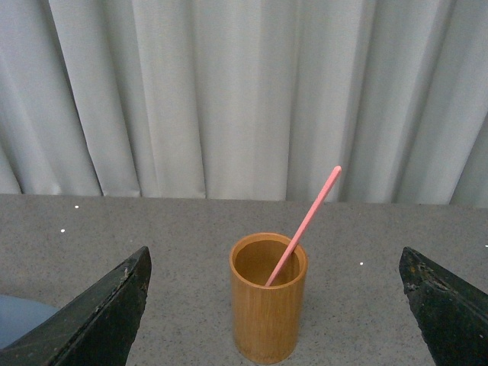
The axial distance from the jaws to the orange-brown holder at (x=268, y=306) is 12 centimeters.
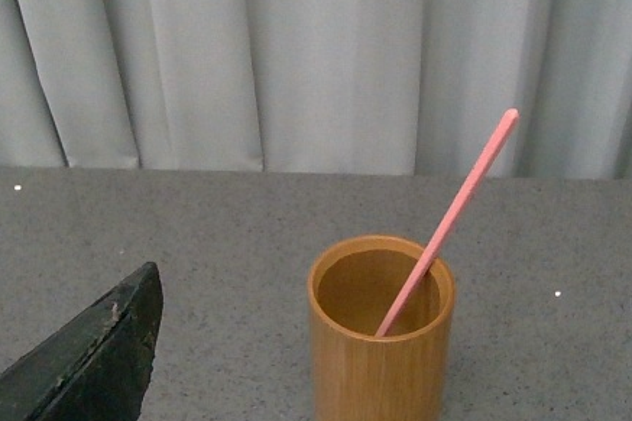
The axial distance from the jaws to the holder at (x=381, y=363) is 12 centimeters.
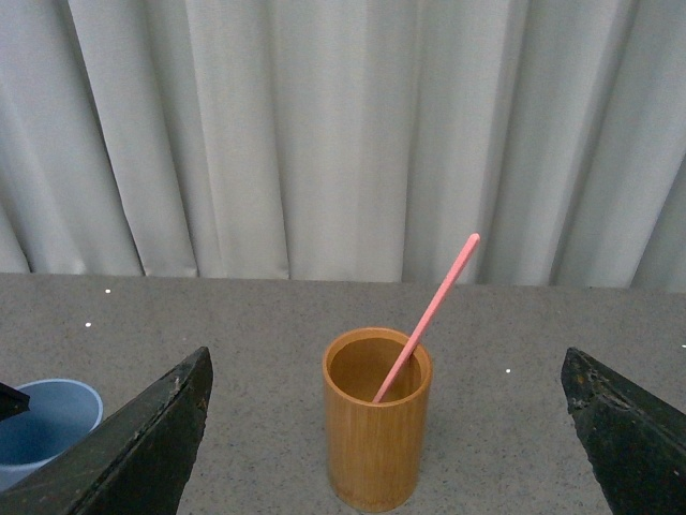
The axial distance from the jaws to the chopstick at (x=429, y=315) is 18 centimeters.
